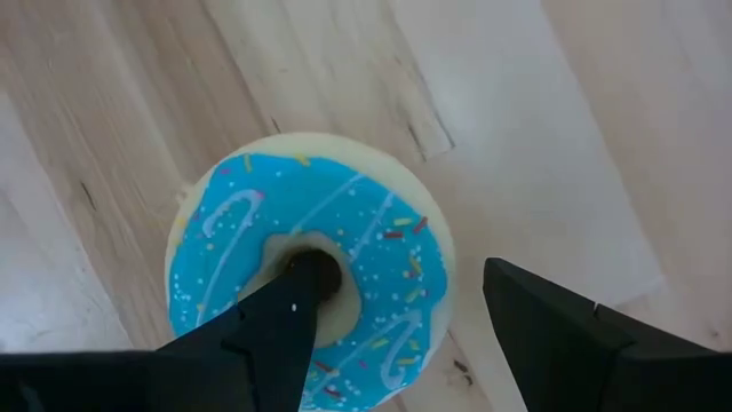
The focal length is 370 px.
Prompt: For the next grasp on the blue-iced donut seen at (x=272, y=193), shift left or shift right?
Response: left

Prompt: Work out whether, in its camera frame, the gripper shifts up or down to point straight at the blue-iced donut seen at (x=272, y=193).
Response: up

